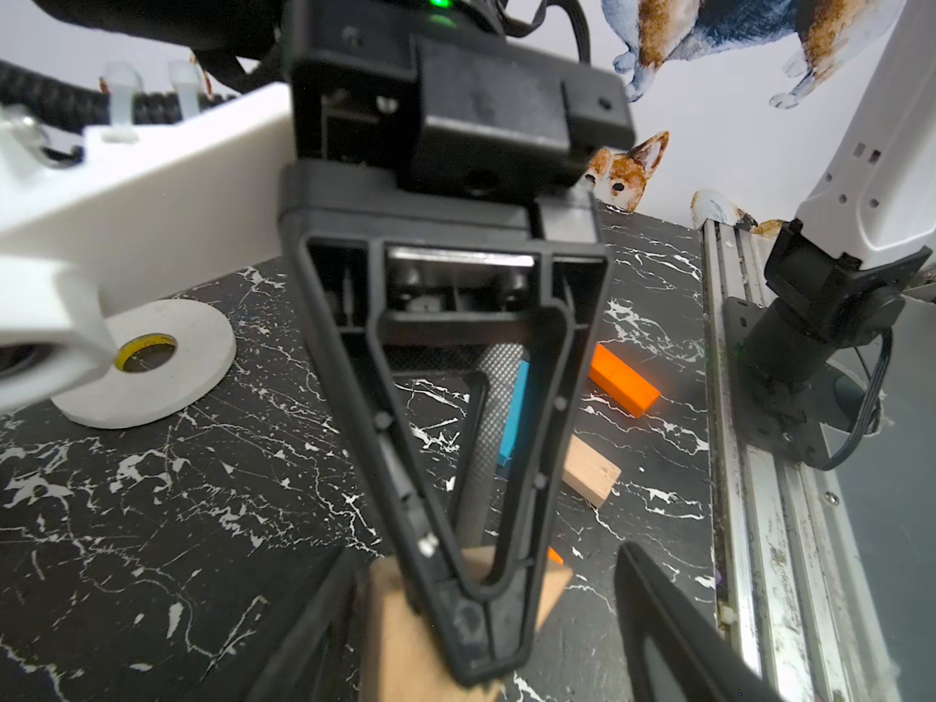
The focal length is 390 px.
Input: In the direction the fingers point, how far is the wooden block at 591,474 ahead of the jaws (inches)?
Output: 5.9 in
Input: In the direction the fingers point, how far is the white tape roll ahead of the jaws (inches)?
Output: 6.7 in
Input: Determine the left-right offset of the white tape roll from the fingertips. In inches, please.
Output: left by 10.3 in
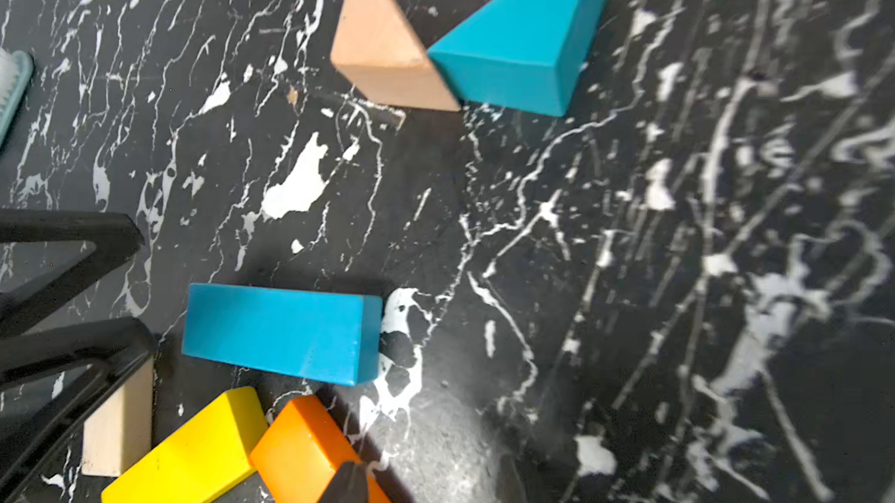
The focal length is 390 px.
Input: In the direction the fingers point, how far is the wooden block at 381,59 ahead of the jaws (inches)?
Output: 3.1 in
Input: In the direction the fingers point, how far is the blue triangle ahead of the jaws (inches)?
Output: 2.3 in
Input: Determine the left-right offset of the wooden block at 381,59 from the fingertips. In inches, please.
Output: left by 0.7 in
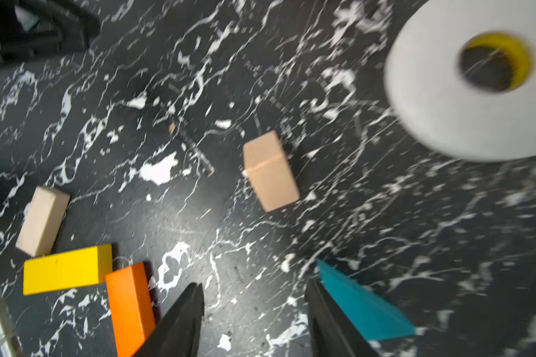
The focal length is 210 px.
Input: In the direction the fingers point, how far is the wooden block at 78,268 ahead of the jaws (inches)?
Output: 2.6 in
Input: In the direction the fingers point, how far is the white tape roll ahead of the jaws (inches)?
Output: 2.9 in
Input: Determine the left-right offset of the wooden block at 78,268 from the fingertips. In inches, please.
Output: left by 6.3 in
